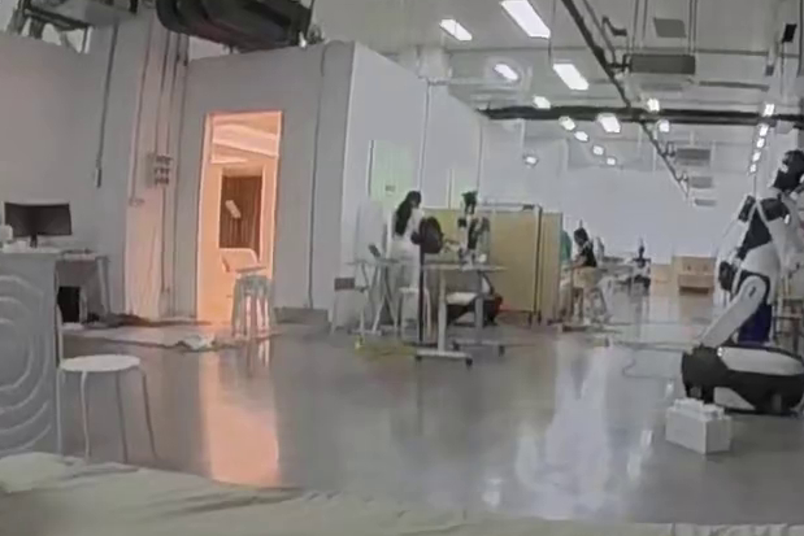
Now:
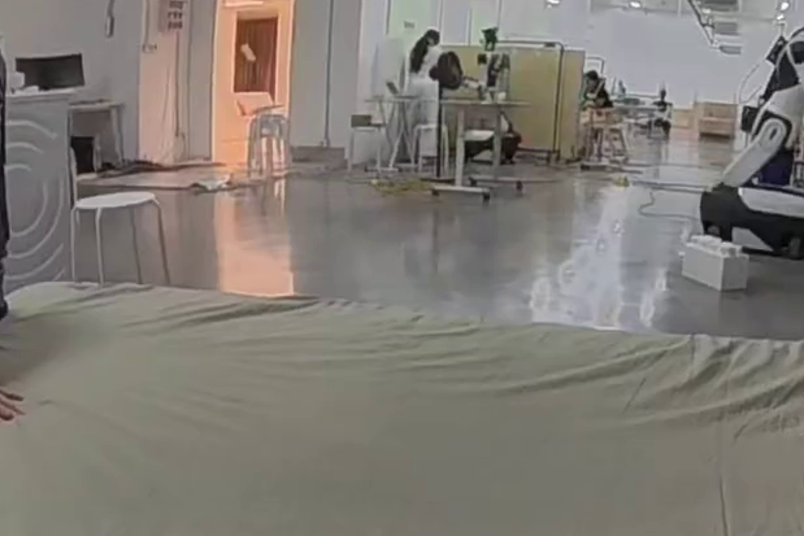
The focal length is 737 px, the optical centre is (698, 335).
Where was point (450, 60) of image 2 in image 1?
[430, 224]
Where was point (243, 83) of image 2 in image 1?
[228, 239]
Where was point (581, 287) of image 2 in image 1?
[566, 454]
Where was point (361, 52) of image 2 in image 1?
[344, 214]
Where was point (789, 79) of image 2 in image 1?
[762, 237]
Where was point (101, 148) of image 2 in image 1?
[88, 299]
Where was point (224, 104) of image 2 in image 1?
[209, 261]
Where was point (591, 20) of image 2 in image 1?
[568, 178]
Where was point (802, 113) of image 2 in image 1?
[777, 269]
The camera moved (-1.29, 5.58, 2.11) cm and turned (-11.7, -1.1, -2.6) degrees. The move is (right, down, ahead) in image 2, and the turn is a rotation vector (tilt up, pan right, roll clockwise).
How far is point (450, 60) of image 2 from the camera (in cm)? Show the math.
Same point in image 1: (430, 224)
Lens distortion: too large to triangulate
Estimated depth ≈ 609.5 cm
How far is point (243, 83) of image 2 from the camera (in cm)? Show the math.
Same point in image 1: (228, 239)
Lens distortion: too large to triangulate
Estimated depth ≈ 644.2 cm
